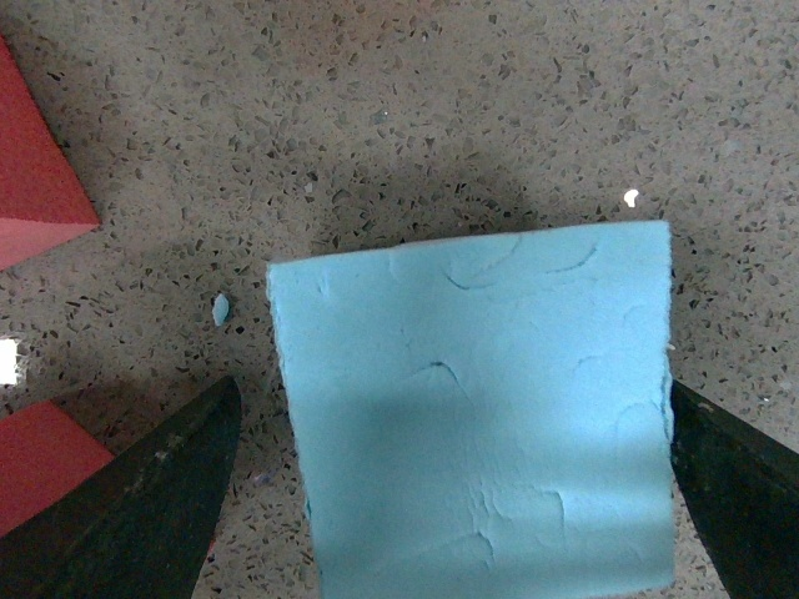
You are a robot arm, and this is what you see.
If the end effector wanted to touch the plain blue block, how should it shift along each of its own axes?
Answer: 1 mm to the right, 21 mm up, 21 mm back
